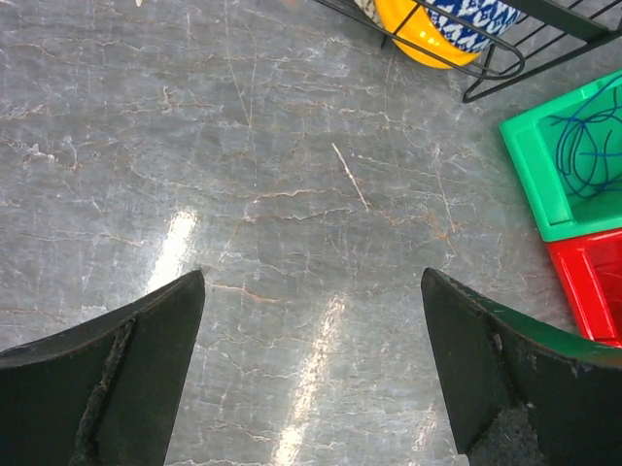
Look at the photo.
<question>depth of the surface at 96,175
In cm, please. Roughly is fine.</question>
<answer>Close to 31 centimeters.</answer>
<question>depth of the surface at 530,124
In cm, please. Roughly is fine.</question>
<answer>Close to 33 centimeters.</answer>
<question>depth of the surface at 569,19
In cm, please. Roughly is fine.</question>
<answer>Close to 22 centimeters.</answer>
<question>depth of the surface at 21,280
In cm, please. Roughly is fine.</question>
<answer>Close to 30 centimeters.</answer>
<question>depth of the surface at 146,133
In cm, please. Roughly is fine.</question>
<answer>Close to 32 centimeters.</answer>
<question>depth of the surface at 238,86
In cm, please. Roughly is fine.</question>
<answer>Close to 33 centimeters.</answer>
